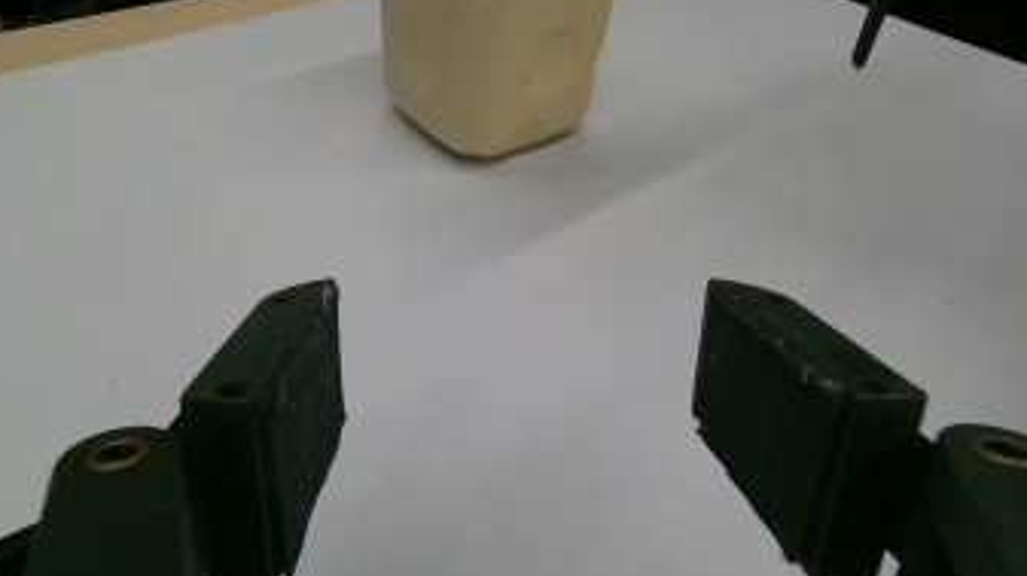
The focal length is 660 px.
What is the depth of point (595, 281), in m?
0.256
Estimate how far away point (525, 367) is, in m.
0.224
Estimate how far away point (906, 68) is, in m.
0.410
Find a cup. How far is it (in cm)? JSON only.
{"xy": [498, 47], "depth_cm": 25.8}
